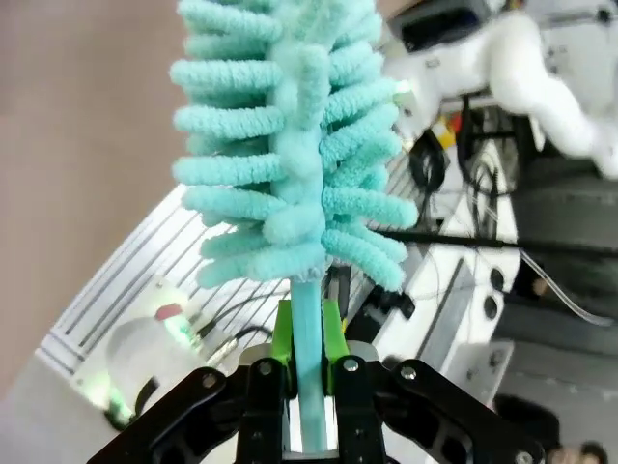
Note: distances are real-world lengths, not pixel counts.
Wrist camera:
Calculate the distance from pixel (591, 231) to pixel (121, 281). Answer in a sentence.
Going straight from pixel (591, 231) to pixel (121, 281) covers 332.7 cm.
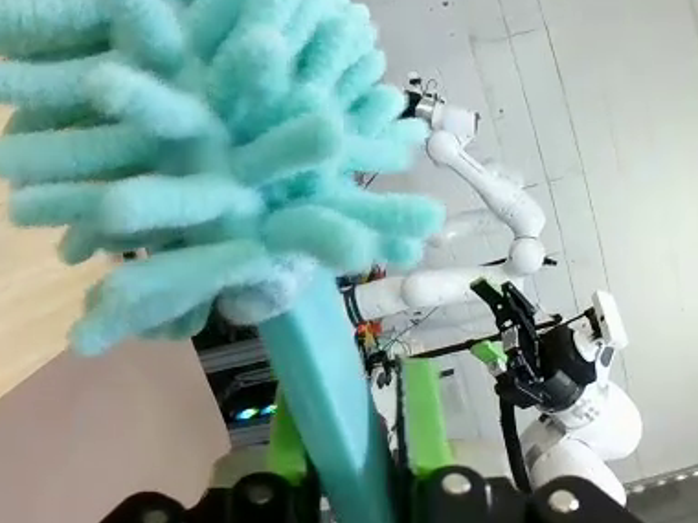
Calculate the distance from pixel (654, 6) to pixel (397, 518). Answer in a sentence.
Going straight from pixel (654, 6) to pixel (397, 518) covers 345.1 cm.
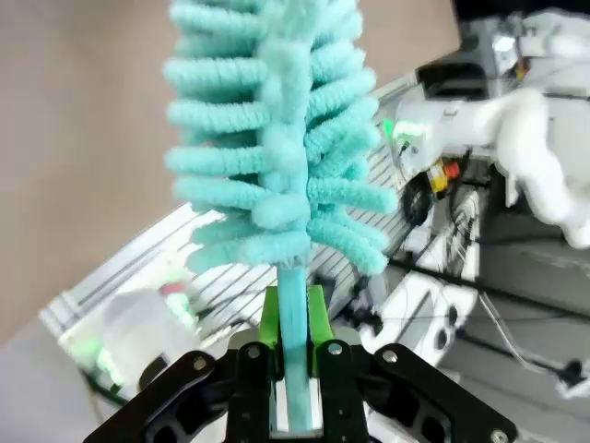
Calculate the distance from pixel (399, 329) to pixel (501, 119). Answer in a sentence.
Going straight from pixel (399, 329) to pixel (501, 119) covers 62.2 cm.
